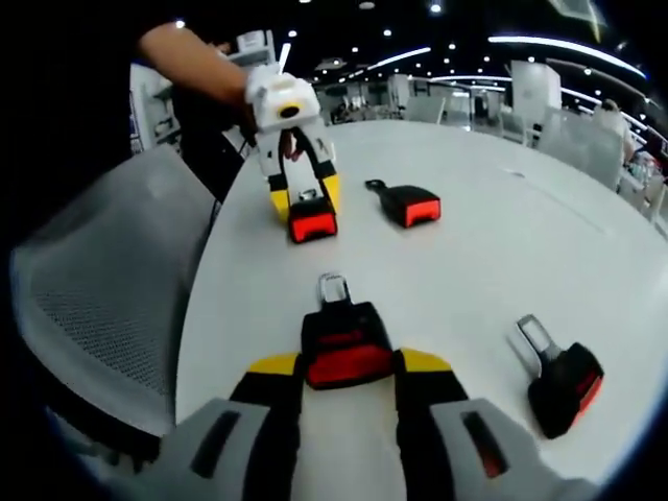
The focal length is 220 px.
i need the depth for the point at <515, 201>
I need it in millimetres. The camera is 258 millimetres from the point at <515, 201>.
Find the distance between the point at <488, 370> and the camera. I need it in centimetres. The camera is 10.3 centimetres from the point at <488, 370>.
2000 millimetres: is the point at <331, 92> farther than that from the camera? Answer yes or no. yes
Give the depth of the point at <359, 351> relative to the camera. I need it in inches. I'd say 4.3 inches.
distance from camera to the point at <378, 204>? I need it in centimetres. Depth: 28.8 centimetres.
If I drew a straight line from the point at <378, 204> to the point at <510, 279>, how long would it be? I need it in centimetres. Somewhere around 19.1 centimetres.
